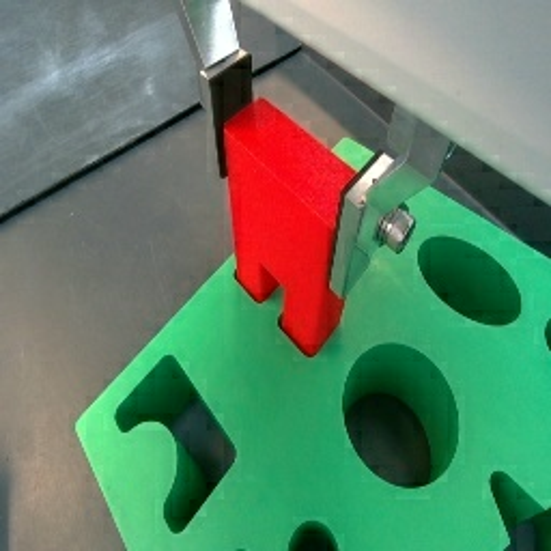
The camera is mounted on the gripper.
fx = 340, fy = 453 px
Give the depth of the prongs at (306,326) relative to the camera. Approx. 16.9 centimeters
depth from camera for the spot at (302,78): Approx. 38.6 centimeters
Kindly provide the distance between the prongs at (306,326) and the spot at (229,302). Approx. 5.3 centimeters
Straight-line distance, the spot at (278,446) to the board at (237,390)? Approx. 3.0 centimeters
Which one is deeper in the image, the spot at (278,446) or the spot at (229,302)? The spot at (229,302)
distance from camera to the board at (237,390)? Approx. 17.4 centimeters
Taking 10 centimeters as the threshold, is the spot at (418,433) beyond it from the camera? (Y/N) Y
